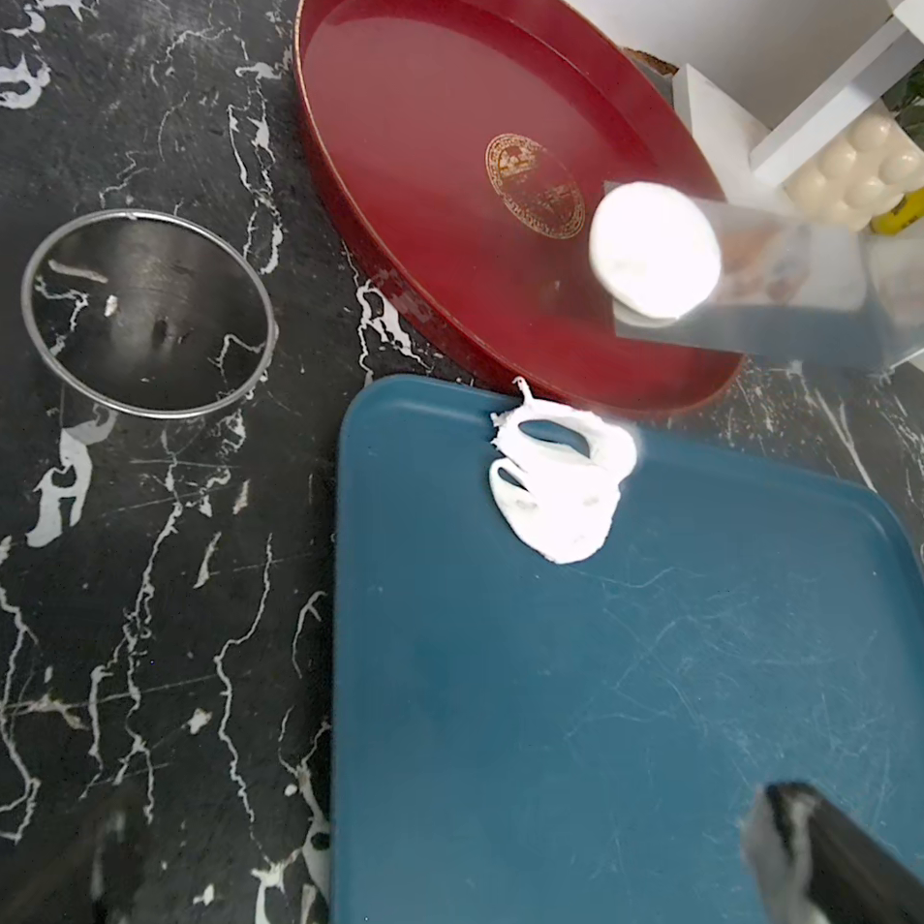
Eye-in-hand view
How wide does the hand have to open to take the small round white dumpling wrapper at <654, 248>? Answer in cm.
Around 6.0 centimeters across.

